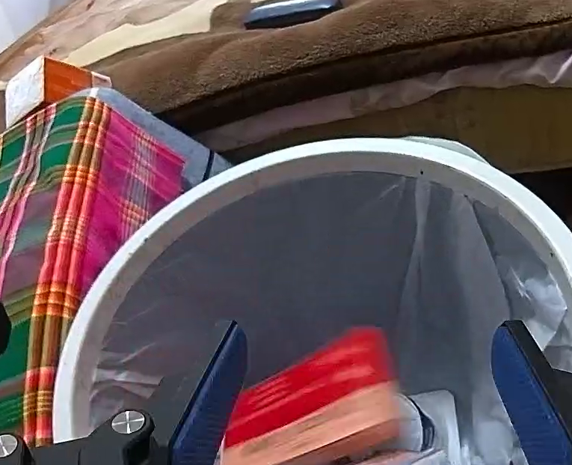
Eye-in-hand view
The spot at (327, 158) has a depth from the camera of 24.9cm.
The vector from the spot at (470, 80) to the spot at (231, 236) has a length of 36.3cm.
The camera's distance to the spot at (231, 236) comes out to 26.7cm.
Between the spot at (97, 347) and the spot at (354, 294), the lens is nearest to the spot at (97, 347).
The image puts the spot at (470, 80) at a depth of 47.6cm.
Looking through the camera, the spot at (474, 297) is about 23.8cm away.
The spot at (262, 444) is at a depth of 21.8cm.
